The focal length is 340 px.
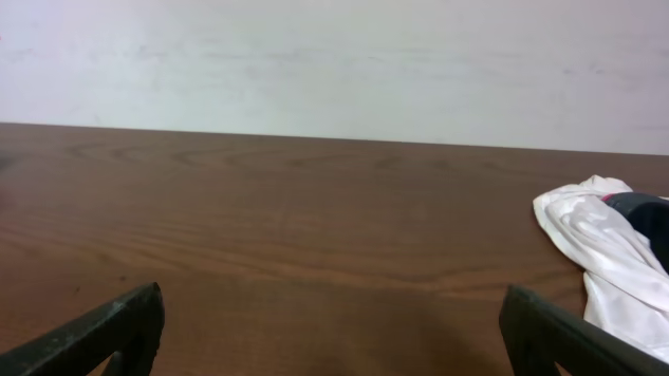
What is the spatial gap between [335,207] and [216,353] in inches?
8.54

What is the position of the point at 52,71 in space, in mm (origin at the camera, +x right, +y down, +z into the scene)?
(-525, -218, 626)

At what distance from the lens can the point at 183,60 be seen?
1.924ft

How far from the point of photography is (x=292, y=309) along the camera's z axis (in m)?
0.297

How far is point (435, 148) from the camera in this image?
581 millimetres

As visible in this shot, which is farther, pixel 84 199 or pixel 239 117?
pixel 239 117

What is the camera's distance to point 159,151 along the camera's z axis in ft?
1.865

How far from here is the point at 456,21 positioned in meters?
0.507

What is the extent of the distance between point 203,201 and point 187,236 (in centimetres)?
7.2

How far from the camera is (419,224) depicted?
402 mm

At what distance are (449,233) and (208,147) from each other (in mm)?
416

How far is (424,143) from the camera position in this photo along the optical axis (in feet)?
1.968

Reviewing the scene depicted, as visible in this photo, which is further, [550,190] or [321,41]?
[321,41]

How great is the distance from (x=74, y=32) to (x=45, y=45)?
7.0cm

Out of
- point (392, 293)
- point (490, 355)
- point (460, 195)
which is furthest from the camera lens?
point (460, 195)

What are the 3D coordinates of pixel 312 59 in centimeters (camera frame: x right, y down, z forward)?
(-3.6, -21.0, 55.9)

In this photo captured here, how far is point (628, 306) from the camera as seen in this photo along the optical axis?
0.941 feet

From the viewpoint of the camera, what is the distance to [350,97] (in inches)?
22.88

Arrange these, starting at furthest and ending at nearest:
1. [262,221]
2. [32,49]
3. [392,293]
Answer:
[32,49]
[262,221]
[392,293]

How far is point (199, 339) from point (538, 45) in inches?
22.83

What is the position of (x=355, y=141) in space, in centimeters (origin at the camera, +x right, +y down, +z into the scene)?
(3.7, -8.3, 60.6)

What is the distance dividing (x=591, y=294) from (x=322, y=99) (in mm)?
451

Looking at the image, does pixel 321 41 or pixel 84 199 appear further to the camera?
pixel 321 41
